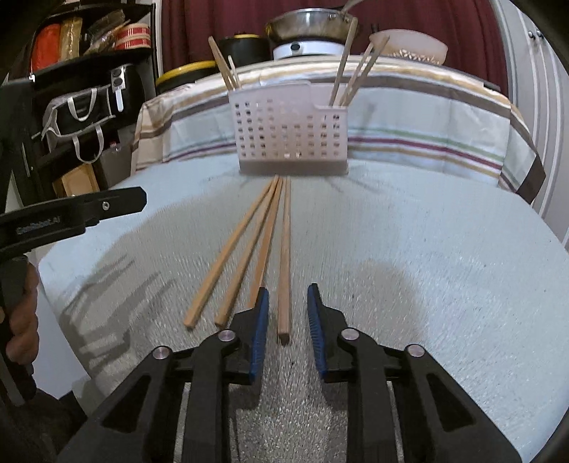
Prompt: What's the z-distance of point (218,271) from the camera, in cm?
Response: about 16.2 cm

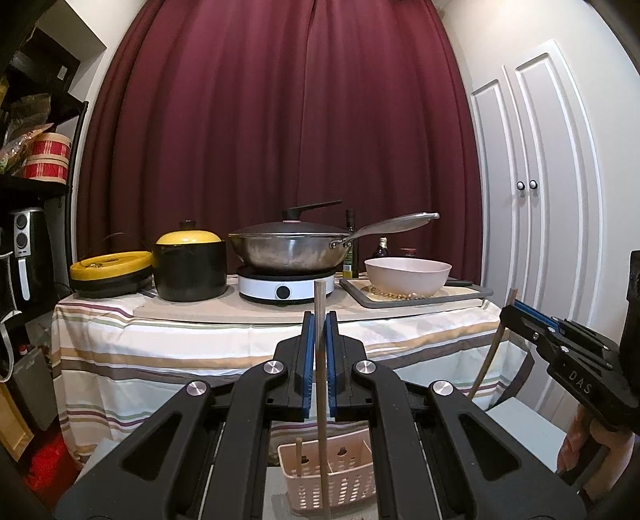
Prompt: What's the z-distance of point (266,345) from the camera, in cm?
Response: about 44.0 cm

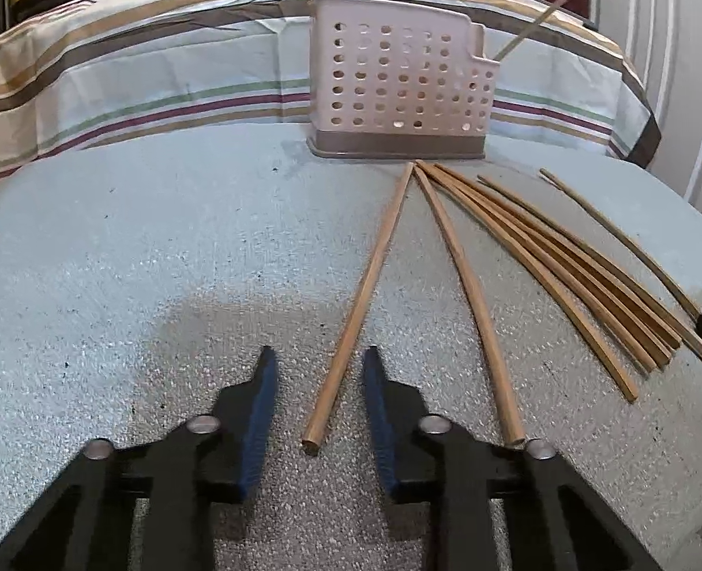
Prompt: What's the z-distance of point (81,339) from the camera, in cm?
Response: about 12.6 cm

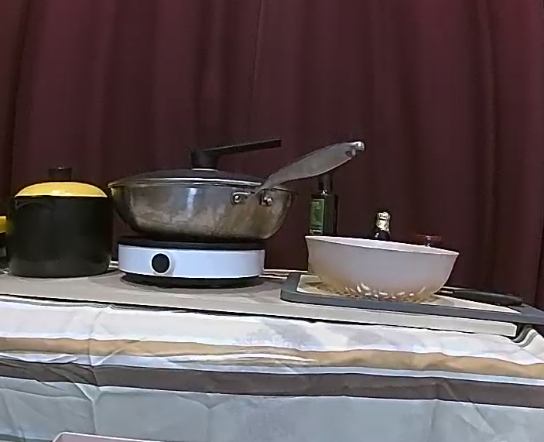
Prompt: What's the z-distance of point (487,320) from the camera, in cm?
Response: about 63.1 cm

